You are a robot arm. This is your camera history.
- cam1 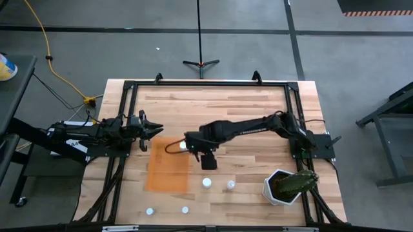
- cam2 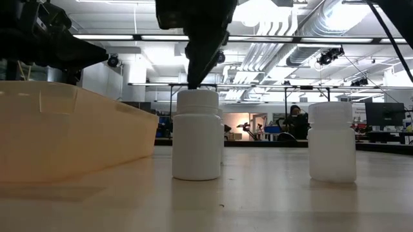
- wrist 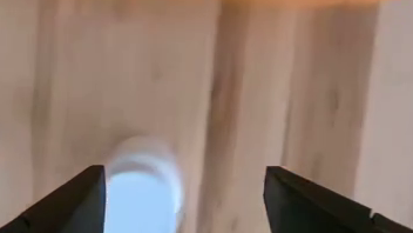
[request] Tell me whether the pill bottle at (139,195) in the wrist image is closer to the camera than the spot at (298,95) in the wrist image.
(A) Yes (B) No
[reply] A
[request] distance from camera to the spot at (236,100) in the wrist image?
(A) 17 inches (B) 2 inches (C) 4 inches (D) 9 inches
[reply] D
